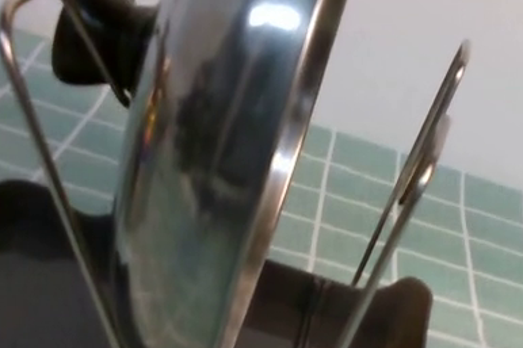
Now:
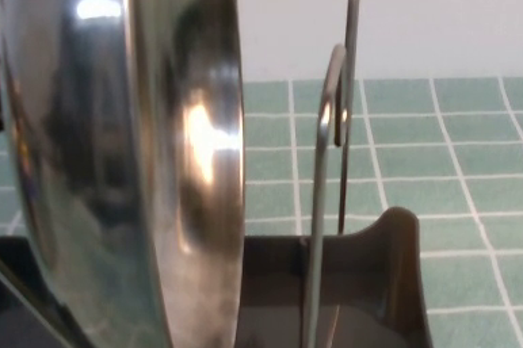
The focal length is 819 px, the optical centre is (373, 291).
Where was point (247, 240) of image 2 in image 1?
[266, 263]
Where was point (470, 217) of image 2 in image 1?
[471, 310]
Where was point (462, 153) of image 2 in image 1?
[476, 249]
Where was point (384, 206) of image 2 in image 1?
[394, 273]
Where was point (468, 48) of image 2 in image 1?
[505, 157]
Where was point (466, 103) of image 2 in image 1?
[489, 206]
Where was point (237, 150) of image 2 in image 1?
[290, 176]
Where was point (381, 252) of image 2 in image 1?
[388, 314]
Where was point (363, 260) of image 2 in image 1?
[368, 316]
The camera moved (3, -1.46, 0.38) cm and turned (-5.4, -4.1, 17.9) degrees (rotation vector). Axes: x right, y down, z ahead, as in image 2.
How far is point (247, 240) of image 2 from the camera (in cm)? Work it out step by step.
In image 1: (266, 263)
Lens distortion: small
Without the rotation = (266, 263) rotated by (5.4, 4.1, -17.9) degrees = (308, 212)
Disparity in x = 308 - 247 = 61 px
Pixels from centre = 308 - 373 = -65 px
Depth = (focal length * move right - pixels from centre * move ahead) / disparity = (819 * 3 - (-65) * 0.38) / 61 = (2457 - (-24.7)) / 61 = 2481.7 / 61 = 40.7 cm
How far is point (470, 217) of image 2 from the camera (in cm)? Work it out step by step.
In image 1: (471, 310)
Lens distortion: small
Without the rotation = (471, 310) rotated by (5.4, 4.1, -17.9) degrees = (520, 193)
Disparity in x = 520 - 470 = 50 px
Pixels from centre = 520 - 373 = 147 px
Depth = (focal length * move right - pixels from centre * move ahead) / disparity = (819 * 3 - 147 * 0.38) / 50 = (2457 - 55.86) / 50 = 2401.14 / 50 = 48.0 cm
